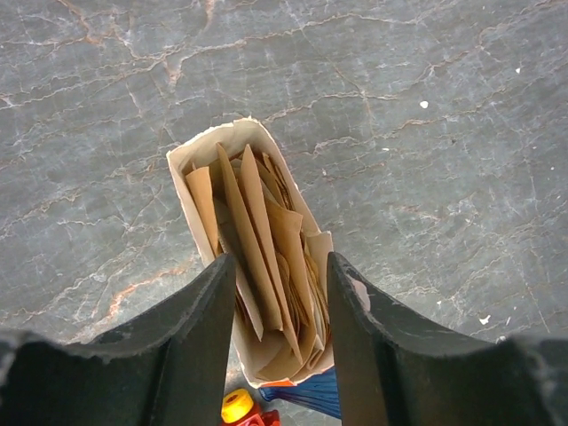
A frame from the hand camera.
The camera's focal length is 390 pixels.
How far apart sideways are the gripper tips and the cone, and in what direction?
right by 0.025 meters
